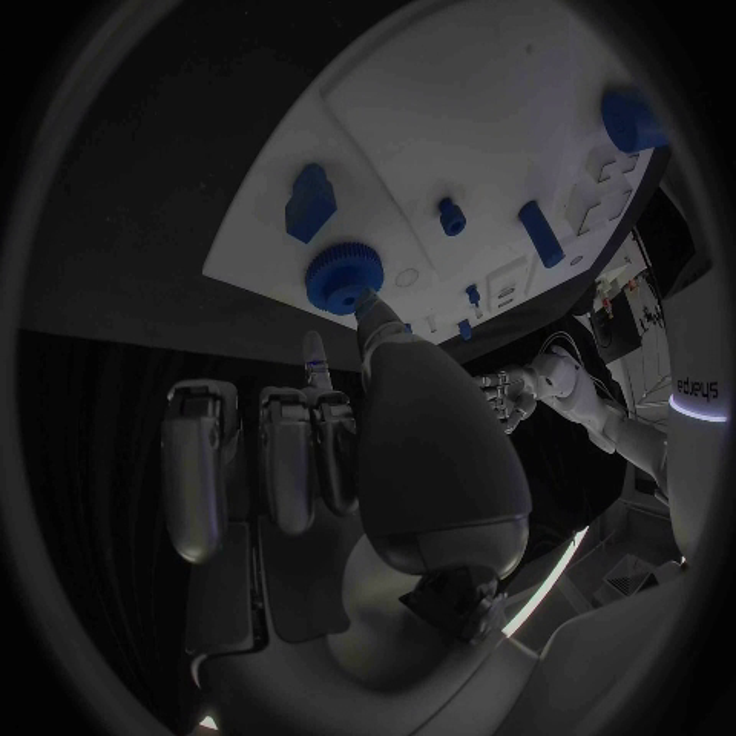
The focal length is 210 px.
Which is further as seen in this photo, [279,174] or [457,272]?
[457,272]

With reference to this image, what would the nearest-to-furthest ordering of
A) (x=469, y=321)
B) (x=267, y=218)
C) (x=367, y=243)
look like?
(x=267, y=218) < (x=367, y=243) < (x=469, y=321)

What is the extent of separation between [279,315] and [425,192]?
0.159m

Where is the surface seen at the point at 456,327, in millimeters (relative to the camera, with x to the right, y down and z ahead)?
(169, -59, 353)

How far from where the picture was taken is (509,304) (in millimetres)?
297

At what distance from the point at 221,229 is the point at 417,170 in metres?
0.112

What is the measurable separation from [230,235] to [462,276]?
0.713 feet

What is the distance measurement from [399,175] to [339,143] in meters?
0.031

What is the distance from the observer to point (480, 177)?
0.086 m

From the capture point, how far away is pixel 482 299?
267 millimetres

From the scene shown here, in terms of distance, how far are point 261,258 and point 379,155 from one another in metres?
0.093

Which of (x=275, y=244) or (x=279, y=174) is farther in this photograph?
(x=275, y=244)

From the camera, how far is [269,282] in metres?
0.148

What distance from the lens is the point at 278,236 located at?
4.47 inches

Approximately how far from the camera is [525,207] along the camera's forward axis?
0.337 feet

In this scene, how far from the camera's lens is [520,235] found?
0.427 feet

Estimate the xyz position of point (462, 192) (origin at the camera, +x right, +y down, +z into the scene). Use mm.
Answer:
(57, -82, 95)

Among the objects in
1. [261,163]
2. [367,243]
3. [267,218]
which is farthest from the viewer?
[367,243]

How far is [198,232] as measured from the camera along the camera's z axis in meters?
0.093

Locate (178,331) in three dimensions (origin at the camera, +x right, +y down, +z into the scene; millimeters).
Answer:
(-191, -30, 160)

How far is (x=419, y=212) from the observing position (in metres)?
0.106

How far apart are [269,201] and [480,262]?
200 millimetres

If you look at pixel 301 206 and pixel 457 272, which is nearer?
pixel 301 206
